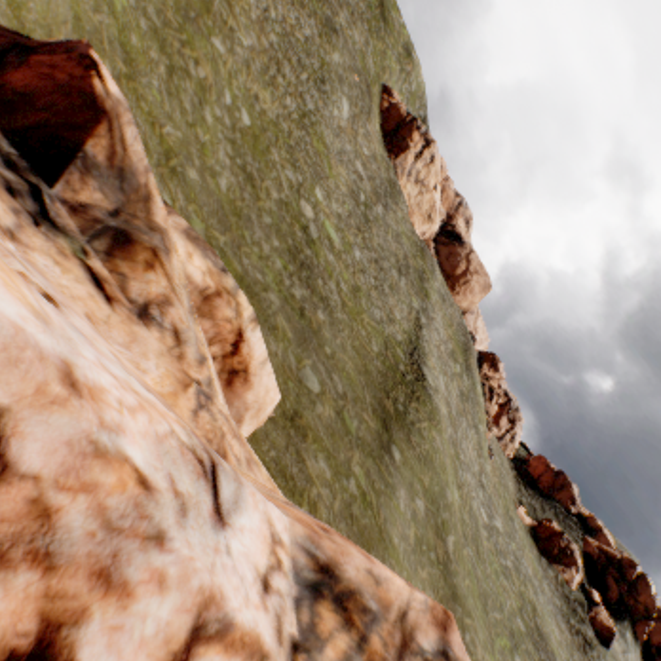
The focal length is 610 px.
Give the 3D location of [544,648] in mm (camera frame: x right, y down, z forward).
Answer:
(14199, 21081, 38114)

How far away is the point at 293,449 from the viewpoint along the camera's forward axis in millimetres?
20602

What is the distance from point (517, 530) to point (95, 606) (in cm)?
5332

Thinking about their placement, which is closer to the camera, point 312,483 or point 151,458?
point 151,458

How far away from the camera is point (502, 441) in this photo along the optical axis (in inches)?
2607

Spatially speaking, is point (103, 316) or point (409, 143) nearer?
point (103, 316)

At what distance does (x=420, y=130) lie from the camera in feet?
217

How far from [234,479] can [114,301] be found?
6451 millimetres

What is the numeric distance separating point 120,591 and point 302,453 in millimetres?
17082

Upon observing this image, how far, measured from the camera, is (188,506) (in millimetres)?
4695

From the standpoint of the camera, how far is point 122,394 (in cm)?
434

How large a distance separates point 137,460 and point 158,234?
10.2 m

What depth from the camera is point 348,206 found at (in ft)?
138

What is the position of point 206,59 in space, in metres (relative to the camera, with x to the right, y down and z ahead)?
(-5.47, -12.41, 29.38)

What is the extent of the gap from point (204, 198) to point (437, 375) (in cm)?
2282

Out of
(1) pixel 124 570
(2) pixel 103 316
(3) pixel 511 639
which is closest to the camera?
(1) pixel 124 570

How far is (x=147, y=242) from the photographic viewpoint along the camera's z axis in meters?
12.8

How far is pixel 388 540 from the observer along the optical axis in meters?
23.2

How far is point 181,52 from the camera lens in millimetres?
27050

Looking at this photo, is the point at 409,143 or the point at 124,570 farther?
the point at 409,143

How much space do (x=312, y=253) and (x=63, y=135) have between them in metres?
19.9

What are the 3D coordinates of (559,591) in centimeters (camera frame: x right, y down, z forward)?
(2054, 2339, 5142)

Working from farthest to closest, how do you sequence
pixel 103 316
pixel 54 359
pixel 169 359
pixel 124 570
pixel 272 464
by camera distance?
pixel 272 464 > pixel 169 359 > pixel 103 316 > pixel 124 570 > pixel 54 359
